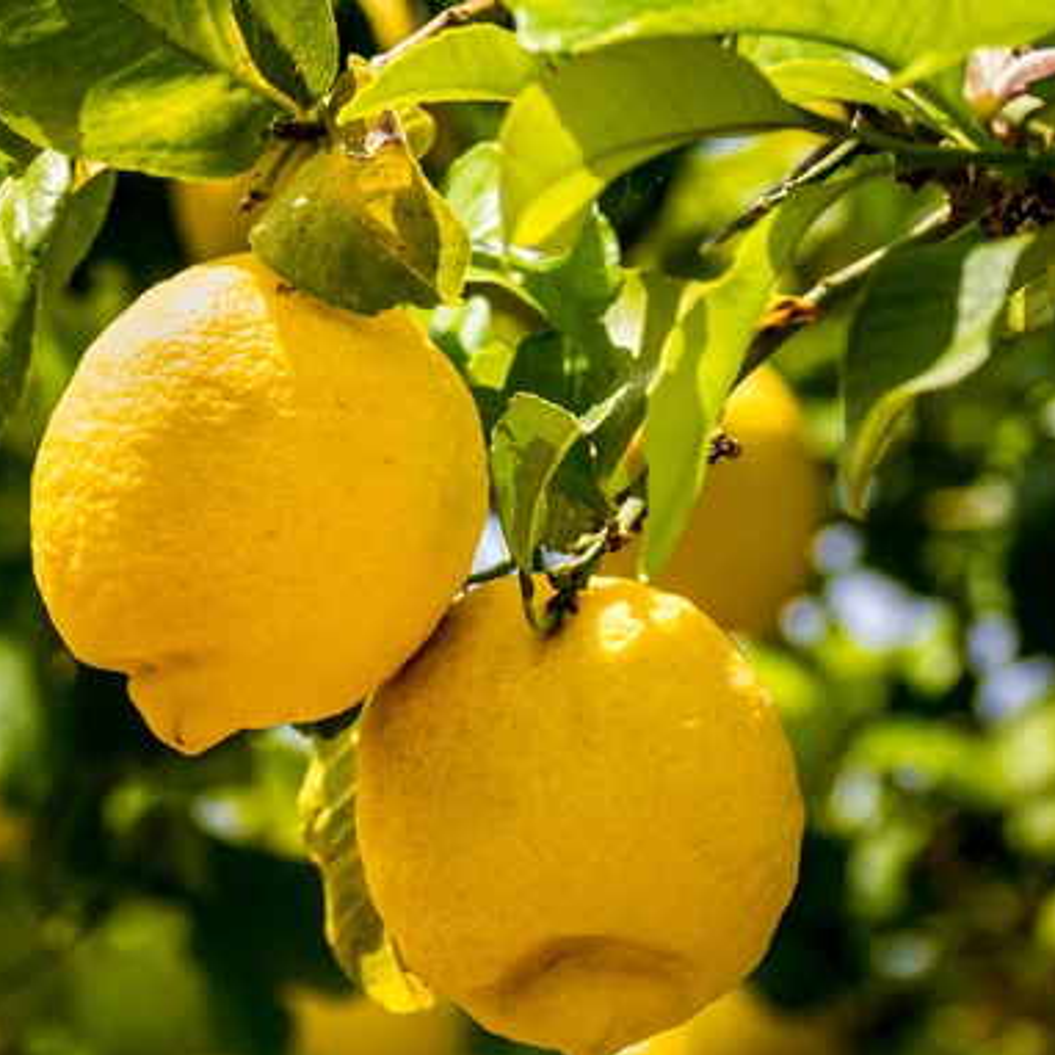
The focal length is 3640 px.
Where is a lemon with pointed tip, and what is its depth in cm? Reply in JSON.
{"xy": [255, 504], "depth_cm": 62.2}
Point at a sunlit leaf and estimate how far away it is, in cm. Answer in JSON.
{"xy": [620, 125], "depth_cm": 57.6}
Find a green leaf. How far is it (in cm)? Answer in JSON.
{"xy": [713, 363], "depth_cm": 60.1}
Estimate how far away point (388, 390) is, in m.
0.631
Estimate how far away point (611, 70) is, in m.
0.573
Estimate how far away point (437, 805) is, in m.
0.633
